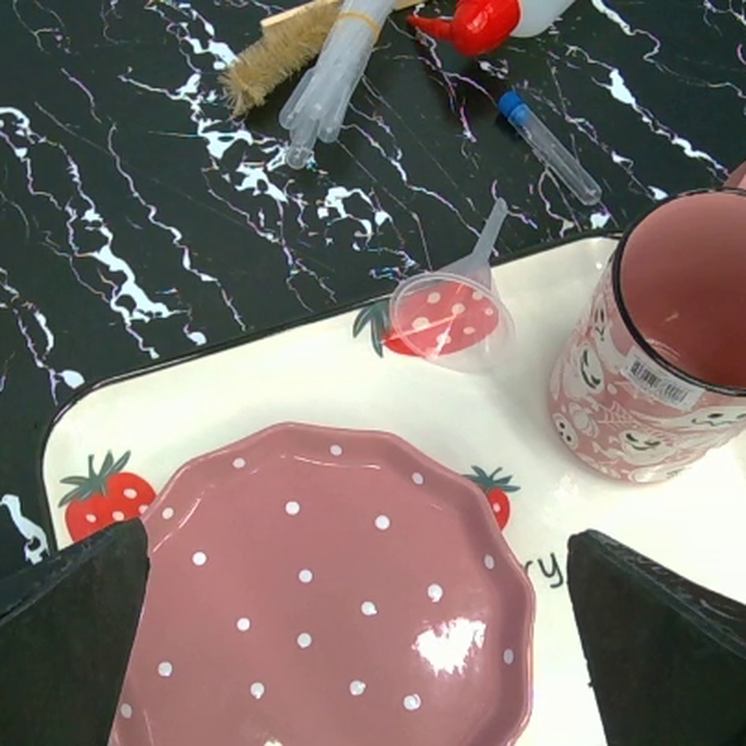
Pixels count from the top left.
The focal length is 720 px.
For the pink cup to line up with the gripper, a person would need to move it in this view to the left.
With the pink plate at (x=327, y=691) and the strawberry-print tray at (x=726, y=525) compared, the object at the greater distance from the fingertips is the strawberry-print tray.
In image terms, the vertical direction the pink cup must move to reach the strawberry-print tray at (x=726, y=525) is down.
